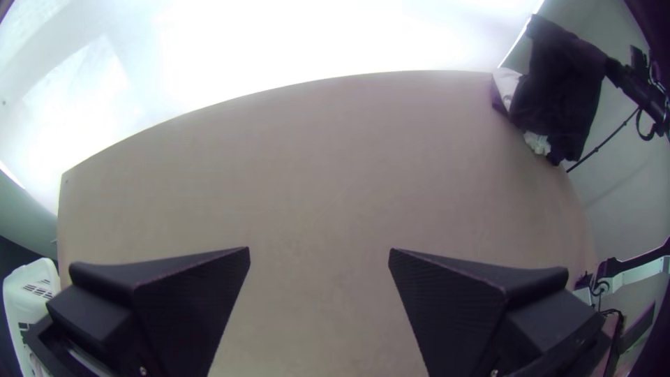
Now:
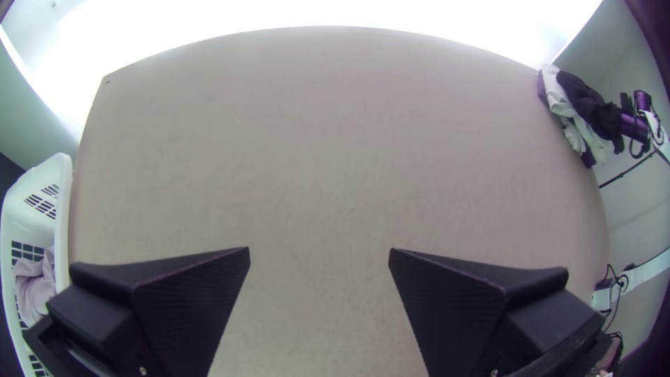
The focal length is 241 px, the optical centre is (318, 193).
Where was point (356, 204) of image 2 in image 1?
[285, 293]
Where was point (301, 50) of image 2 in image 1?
[224, 135]
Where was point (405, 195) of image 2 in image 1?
[330, 276]
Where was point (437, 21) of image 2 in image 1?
[374, 49]
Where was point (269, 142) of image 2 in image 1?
[205, 246]
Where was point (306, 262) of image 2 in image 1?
[251, 345]
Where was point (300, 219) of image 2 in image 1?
[240, 313]
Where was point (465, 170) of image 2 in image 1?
[397, 233]
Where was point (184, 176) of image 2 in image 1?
hidden
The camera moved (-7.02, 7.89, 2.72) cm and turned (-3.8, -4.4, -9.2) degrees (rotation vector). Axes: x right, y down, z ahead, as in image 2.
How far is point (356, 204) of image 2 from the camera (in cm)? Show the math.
Same point in image 1: (285, 293)
Lens distortion: too large to triangulate
Depth: about 23.3 cm
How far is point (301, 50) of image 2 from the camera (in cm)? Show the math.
Same point in image 1: (224, 135)
Lens distortion: too large to triangulate
Depth: about 30.1 cm
